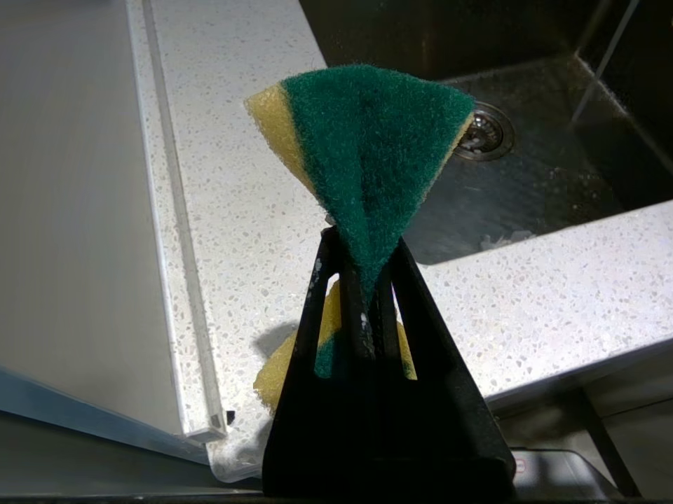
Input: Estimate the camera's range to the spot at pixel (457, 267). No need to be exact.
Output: About 314 mm
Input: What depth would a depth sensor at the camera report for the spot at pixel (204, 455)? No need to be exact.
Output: About 250 mm
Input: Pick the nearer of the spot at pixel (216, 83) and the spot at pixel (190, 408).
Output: The spot at pixel (190, 408)
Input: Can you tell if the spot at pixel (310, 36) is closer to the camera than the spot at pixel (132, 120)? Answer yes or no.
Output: No
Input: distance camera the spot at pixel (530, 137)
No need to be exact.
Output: About 667 mm
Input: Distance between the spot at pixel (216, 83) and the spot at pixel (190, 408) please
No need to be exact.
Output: About 276 mm
